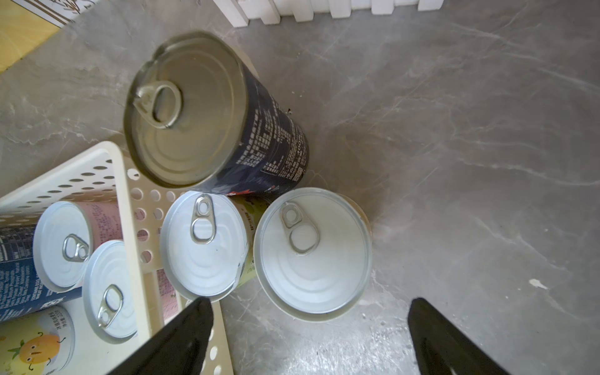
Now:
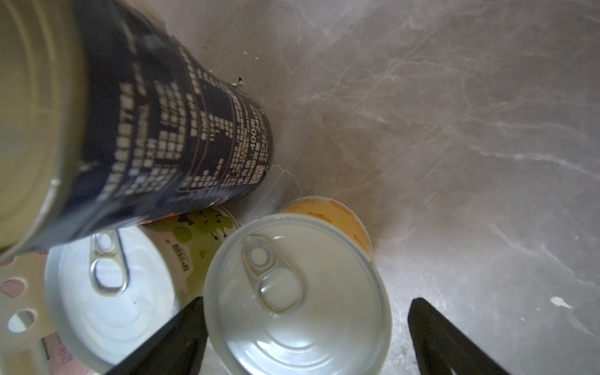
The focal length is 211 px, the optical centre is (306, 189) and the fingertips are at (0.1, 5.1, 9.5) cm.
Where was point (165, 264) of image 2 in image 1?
[242, 223]
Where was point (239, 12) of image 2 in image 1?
[290, 66]
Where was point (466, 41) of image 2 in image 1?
[450, 84]
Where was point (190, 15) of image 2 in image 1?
[256, 68]
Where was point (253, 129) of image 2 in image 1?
[299, 141]
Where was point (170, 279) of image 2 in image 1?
[243, 233]
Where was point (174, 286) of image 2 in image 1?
[245, 239]
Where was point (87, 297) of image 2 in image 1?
[185, 246]
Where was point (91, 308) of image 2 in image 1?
[187, 254]
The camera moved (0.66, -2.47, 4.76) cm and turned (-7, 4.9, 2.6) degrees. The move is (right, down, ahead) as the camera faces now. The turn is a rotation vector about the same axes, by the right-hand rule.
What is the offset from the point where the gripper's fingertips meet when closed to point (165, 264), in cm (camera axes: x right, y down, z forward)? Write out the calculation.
In image 1: (242, 223)
Lens distortion: small
Without the rotation = (242, 223) rotated by (7, -4.9, -2.6) degrees = (224, 201)
Disparity in y = 201 - 264 = -63 px
Pixels from centre = 201 - 189 = 12 px
Depth = (focal length * move down - pixels from centre * move ahead) / disparity = (211 * (-2.47) - 12 * 4.76) / (-63) = (-521.17 - 57.12) / (-63) = -578.29 / (-63) = 9.2 cm
Right of the camera ~ -6.1 cm
Down from the camera ~ 3.1 cm
From the fingertips = (right, down, depth) - fingertips = (-6.1, 3.1, 9.2) - (0.1, 5.1, 9.5) = (-6.2, -2.0, -0.3) cm
If I closed now, would that point be between the fingertips? no
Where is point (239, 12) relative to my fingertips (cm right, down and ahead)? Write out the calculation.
In image 1: (290, 66)
Lens distortion: small
Without the rotation = (290, 66) rotated by (7, -4.9, -2.6) degrees = (263, 28)
Disparity in x = 263 - 239 = 24 px
Pixels from centre = 263 - 306 = -43 px
Depth = (focal length * move right - pixels from centre * move ahead) / disparity = (211 * 0.66 - (-43) * 4.76) / 24 = (139.26 - (-204.68)) / 24 = 343.94 / 24 = 14.3 cm
Right of the camera ~ -4.6 cm
Down from the camera ~ -11.2 cm
From the fingertips = (right, down, depth) - fingertips = (-4.6, -11.2, 14.3) - (0.1, 5.1, 9.5) = (-4.7, -16.3, 4.8) cm
If I closed now, would that point be between the fingertips? no
